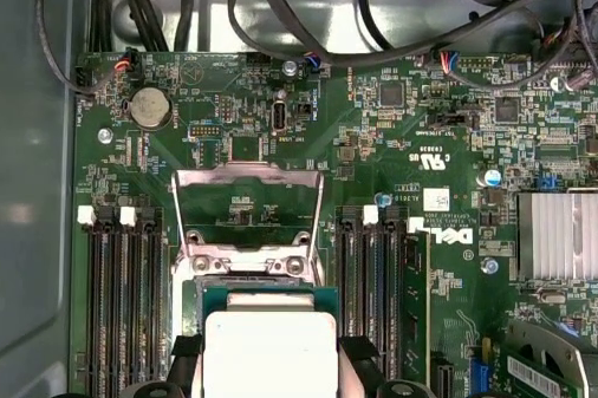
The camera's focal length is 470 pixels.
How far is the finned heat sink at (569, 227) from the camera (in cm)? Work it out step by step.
Real size ≈ 4.2 cm
Edge pixels: (569, 193), (569, 280)
Apparent size = 280 − 193 = 87 px
Depth = focal length × real size / apparent size = 470 × 4.2 / 87 = 22.7 cm
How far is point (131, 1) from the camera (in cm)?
25.3
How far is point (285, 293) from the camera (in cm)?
15.4
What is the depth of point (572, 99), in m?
0.23
